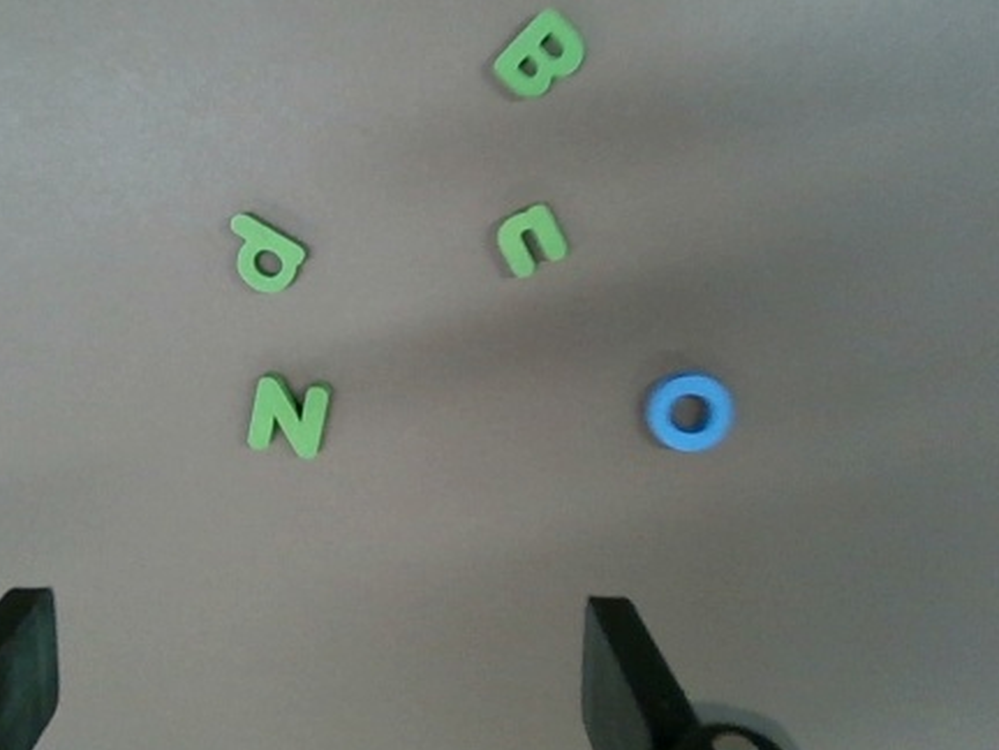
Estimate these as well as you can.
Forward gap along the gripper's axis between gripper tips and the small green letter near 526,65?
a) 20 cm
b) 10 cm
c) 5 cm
a
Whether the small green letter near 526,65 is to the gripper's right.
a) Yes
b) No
a
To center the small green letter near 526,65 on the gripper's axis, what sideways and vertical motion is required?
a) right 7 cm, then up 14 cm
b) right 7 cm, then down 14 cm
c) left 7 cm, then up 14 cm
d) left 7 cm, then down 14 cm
a
